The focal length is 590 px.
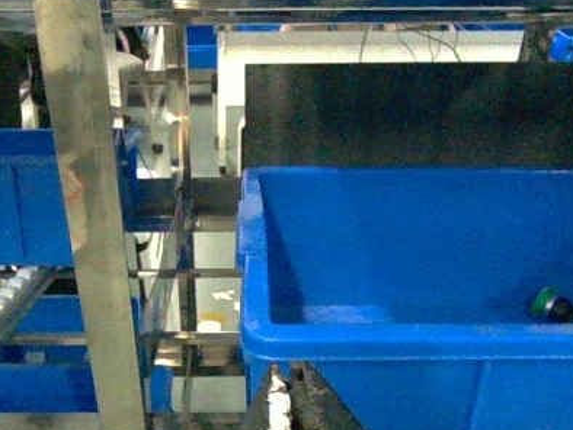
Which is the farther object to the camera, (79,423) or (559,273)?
(559,273)

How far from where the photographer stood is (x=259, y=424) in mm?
80

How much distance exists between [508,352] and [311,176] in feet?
1.120

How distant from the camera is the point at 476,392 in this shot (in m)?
0.347

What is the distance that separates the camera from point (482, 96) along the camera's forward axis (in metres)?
0.645

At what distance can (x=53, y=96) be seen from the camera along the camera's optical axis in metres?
0.338

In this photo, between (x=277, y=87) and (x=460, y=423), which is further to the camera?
(x=277, y=87)

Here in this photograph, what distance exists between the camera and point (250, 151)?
64.8 centimetres

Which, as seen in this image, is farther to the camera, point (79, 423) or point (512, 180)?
point (512, 180)

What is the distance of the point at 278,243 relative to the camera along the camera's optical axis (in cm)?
65.5

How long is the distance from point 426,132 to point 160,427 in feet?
1.331

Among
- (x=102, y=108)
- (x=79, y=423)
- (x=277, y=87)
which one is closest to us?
(x=102, y=108)

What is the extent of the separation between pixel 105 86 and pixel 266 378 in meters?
0.288

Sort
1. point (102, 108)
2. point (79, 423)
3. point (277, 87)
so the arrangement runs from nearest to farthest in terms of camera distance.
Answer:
point (102, 108), point (79, 423), point (277, 87)

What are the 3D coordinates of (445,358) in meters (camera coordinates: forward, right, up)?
(0.325, 0.086, -0.078)

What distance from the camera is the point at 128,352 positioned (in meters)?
0.427

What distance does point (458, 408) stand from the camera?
35.2cm

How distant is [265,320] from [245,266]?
7.6cm

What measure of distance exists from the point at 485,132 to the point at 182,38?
0.577 meters

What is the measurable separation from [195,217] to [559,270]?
74.6 cm

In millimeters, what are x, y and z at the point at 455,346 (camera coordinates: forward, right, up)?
(322, 90, -71)

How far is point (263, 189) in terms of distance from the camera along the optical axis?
2.082 feet

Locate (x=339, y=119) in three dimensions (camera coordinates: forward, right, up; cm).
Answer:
(64.1, 5.5, 10.1)
